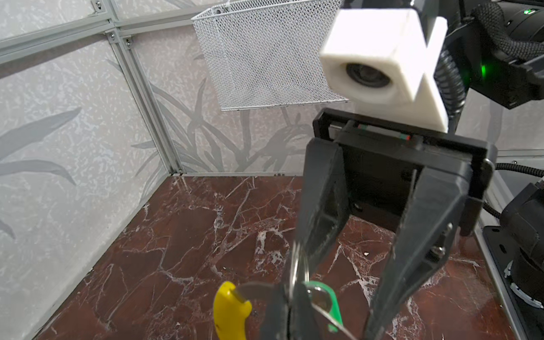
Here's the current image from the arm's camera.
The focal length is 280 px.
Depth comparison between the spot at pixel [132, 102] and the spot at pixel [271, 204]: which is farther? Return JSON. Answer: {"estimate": "spot at pixel [132, 102]"}
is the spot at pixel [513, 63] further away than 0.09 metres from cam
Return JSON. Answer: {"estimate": true}
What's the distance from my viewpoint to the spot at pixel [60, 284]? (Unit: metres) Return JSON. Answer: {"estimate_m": 0.582}
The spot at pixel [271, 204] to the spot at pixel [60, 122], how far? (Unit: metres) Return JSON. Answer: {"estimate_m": 0.448}
